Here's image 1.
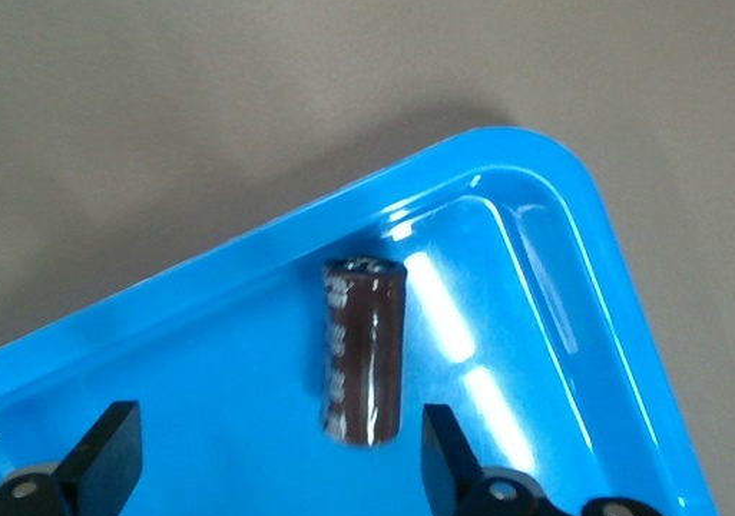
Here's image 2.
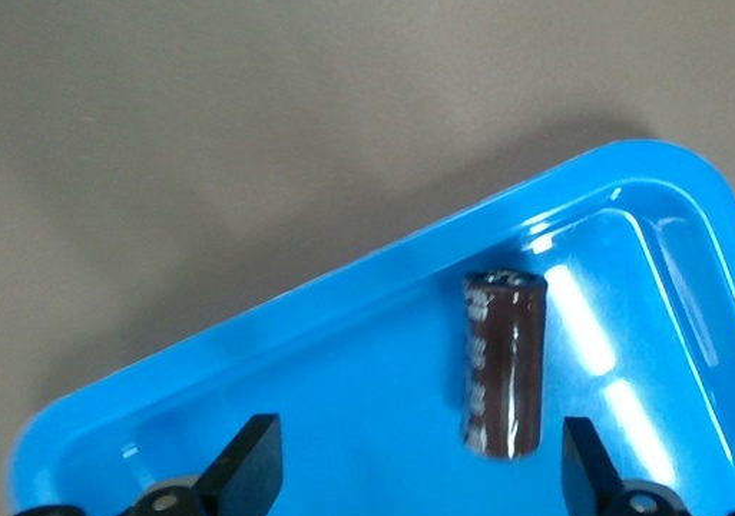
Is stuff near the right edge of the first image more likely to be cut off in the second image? yes
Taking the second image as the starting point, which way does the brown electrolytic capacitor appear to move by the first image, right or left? left
